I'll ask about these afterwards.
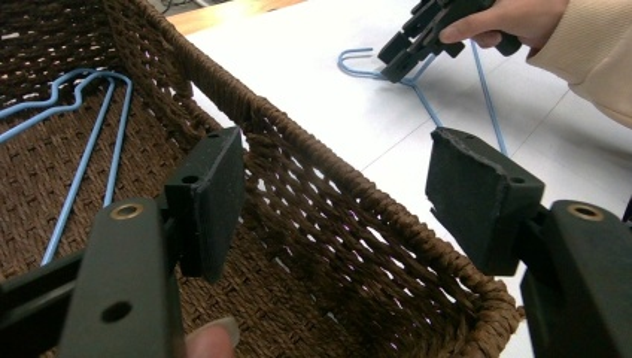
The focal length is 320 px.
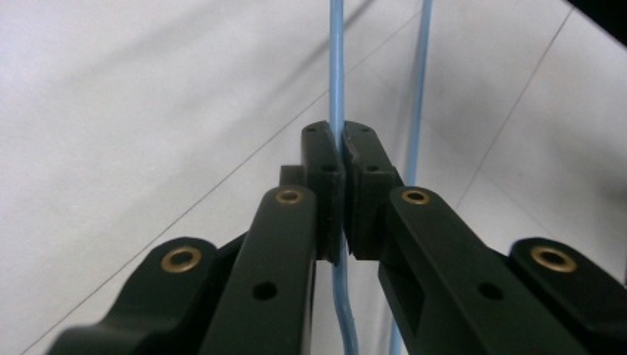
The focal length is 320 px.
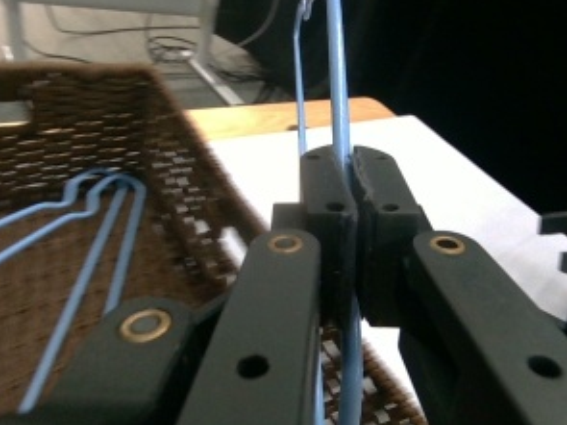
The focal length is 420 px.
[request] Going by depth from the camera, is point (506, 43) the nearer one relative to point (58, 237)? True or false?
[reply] False.
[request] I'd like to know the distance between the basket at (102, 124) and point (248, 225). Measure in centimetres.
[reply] 17.9cm.
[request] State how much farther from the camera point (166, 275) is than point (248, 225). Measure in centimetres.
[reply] 7.5cm.
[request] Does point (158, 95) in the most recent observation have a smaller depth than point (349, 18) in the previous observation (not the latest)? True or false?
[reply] False.
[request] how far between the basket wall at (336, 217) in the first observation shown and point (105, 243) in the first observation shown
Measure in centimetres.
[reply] 11.1cm.
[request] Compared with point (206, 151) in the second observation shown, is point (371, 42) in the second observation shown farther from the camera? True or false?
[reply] True.
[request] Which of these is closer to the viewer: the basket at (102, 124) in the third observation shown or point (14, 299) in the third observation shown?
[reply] Point (14, 299) in the third observation shown.
